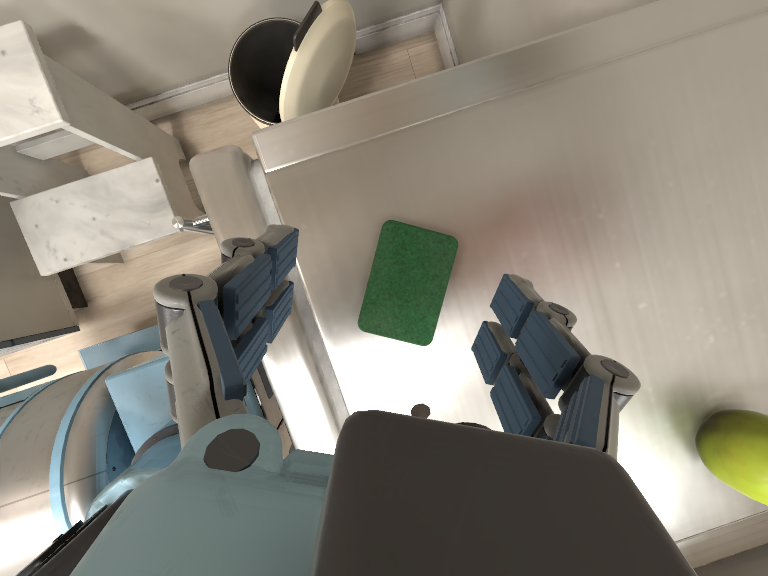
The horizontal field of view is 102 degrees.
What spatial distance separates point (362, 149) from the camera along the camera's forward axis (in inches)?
10.87

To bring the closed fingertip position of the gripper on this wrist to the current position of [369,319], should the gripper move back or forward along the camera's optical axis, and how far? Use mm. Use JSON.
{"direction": "forward", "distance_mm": 106}

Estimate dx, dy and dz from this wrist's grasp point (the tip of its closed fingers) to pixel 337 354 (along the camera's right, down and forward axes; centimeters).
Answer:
(-4.7, 5.5, 14.0)

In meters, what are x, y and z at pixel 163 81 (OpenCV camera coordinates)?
(-0.659, -0.617, 0.930)

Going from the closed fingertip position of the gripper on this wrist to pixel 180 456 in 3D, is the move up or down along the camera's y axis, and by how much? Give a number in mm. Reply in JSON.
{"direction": "down", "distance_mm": 17}

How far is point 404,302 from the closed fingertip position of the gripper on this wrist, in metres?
0.11

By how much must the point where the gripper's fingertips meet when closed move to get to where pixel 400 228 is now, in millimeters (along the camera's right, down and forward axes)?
(9, -55, 101)

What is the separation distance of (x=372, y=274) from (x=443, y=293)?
0.199ft

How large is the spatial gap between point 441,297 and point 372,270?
0.06m

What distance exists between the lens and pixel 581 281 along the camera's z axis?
293 millimetres

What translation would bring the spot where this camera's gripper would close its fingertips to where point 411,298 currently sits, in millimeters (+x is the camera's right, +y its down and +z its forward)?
(18, 1, 106)

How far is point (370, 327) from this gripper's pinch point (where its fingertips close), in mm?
111

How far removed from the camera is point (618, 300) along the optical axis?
11.66 inches

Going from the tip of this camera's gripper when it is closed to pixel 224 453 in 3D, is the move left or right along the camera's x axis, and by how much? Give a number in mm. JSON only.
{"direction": "left", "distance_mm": 28}

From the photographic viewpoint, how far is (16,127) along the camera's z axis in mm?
587

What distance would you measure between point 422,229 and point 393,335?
9.0 cm

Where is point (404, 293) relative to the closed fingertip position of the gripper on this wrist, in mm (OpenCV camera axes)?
(13, -3, 106)

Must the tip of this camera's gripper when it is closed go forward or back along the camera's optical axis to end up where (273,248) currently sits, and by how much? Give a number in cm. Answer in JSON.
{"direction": "back", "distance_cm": 3.0}

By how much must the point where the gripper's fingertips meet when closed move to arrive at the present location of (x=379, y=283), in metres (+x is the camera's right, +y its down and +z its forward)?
(-0.008, -0.011, 0.104)

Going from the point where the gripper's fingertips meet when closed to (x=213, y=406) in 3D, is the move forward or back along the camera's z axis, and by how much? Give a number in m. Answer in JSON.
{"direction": "back", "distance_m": 0.089}
